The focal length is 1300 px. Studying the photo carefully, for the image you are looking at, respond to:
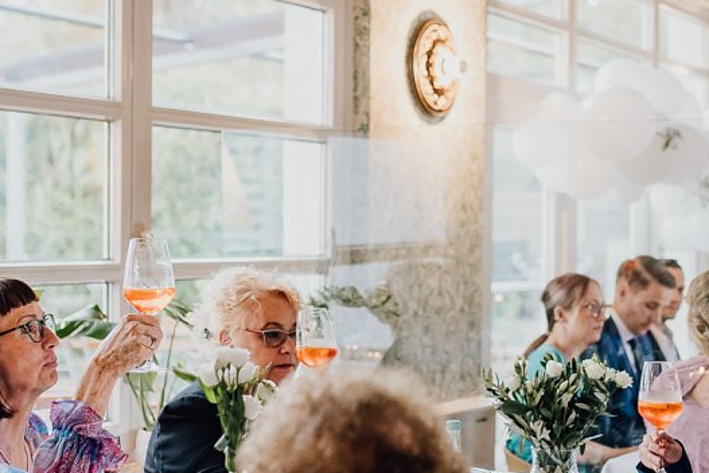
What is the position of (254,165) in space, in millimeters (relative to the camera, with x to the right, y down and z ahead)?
(-344, -247, 4642)

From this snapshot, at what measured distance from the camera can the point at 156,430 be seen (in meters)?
2.61

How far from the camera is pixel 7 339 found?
2.53 metres

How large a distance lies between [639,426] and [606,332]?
1.14 ft

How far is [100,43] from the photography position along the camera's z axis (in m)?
4.01

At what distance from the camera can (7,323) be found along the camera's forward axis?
2544 mm

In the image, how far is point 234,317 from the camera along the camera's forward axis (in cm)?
291

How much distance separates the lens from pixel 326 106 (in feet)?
16.0

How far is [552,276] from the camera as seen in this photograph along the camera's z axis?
5.08 metres

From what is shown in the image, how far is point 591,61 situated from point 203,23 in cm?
273

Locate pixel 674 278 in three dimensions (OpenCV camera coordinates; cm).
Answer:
(113, 15, 448)

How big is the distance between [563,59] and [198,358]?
376 centimetres

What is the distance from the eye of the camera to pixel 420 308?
199 inches

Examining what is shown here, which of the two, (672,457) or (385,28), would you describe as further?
(385,28)

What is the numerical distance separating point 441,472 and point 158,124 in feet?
9.96

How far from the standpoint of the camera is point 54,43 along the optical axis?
3865 mm

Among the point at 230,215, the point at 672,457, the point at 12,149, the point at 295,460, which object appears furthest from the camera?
the point at 230,215

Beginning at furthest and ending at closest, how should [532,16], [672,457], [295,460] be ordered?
[532,16] → [672,457] → [295,460]

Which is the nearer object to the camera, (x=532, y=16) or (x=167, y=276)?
(x=167, y=276)

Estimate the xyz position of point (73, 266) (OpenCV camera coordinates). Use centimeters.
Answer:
(-80, 9, 387)

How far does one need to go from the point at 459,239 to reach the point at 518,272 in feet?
0.95

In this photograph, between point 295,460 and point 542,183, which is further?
point 542,183

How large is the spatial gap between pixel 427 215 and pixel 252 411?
3.01m
